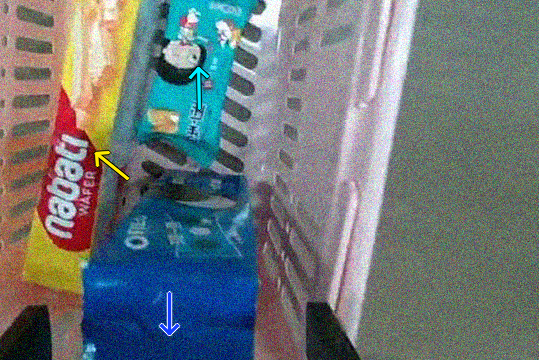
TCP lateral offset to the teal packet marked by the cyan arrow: 3 mm to the right
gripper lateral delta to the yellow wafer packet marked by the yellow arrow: 46 mm to the left
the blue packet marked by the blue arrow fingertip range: 14 mm
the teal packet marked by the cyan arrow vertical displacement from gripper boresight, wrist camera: 93 mm up
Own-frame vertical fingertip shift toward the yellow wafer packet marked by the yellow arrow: Up
